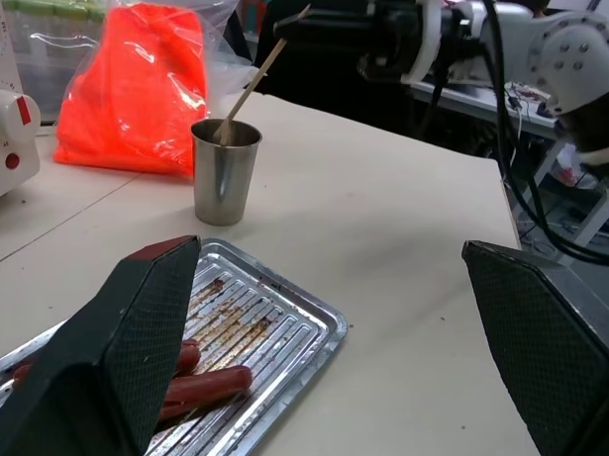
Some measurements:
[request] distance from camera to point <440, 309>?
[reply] 0.32 metres
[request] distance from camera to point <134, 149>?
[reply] 0.39 metres
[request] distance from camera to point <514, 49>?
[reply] 0.29 metres
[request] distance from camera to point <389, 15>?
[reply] 0.27 metres
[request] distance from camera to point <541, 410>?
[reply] 0.07 metres
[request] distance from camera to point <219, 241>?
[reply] 0.33 metres
